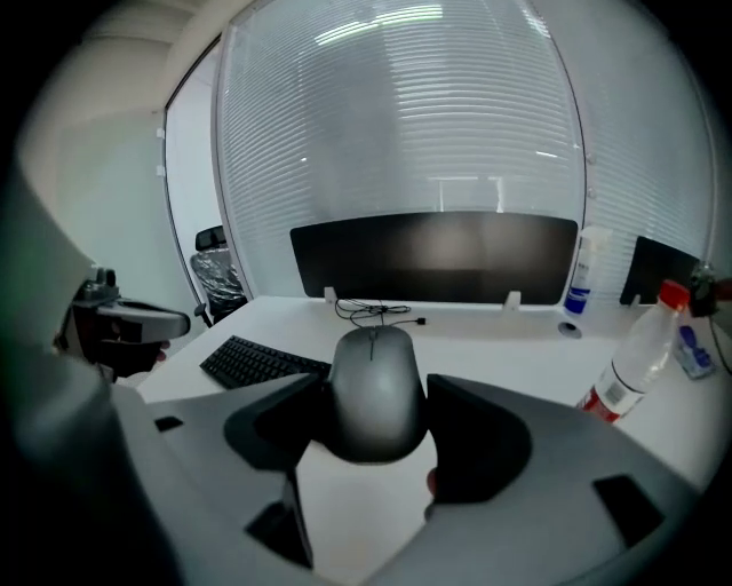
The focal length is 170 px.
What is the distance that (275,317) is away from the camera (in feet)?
1.710

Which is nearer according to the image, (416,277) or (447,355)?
(447,355)

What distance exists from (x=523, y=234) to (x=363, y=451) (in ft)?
1.595

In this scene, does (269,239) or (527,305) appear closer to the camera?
(527,305)

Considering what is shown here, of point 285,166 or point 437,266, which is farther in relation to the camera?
point 285,166

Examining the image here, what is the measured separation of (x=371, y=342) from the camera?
0.363 feet

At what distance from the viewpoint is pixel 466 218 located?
1.134 feet

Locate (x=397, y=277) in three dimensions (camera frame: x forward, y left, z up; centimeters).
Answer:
(46.1, -7.3, 4.0)

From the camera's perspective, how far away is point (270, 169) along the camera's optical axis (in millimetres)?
476

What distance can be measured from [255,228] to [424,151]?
2.122 ft

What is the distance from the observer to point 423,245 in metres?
0.403

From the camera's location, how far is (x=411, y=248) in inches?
16.38

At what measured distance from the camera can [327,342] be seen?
1.274 ft

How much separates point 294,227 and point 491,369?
65.6 centimetres

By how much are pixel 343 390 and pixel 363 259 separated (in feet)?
1.337

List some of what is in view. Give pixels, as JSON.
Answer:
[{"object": "computer mouse", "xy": [376, 403]}]

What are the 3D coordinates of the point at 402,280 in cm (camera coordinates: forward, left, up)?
(46.2, -8.5, 3.1)

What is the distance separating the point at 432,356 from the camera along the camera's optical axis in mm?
313
